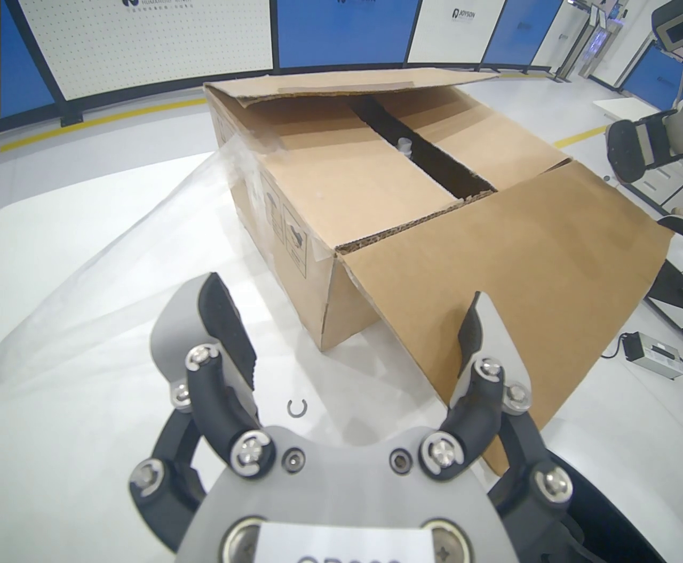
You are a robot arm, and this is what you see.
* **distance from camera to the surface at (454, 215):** 0.166 meters
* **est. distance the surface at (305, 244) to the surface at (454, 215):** 0.099 meters
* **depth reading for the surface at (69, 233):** 0.307 meters
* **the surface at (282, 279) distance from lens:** 0.275 meters
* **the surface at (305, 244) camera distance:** 0.166 meters
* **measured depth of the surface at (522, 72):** 3.392 meters
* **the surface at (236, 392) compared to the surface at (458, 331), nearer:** The surface at (236, 392)
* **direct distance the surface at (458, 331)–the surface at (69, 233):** 0.463 meters
